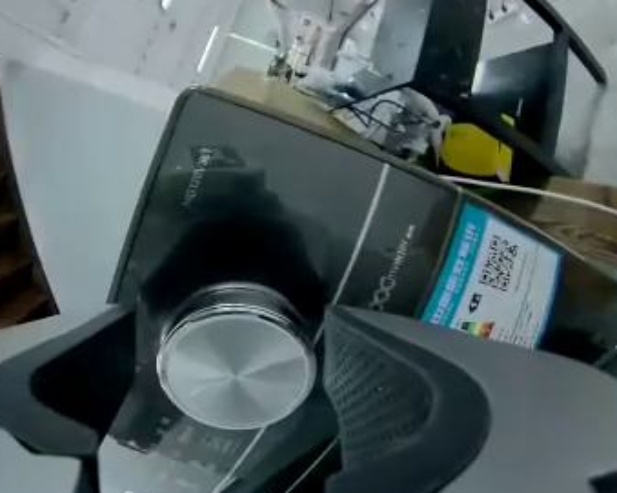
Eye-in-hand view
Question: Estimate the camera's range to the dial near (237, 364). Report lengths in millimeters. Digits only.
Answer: 94

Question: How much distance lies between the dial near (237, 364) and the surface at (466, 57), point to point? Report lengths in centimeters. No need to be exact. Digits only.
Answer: 71

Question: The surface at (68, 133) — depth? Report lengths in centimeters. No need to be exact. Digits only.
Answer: 108

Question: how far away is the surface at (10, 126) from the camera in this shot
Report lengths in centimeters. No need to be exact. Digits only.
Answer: 90

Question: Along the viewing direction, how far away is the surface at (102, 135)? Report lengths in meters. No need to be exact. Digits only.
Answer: 1.16

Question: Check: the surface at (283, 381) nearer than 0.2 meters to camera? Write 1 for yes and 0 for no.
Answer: 1

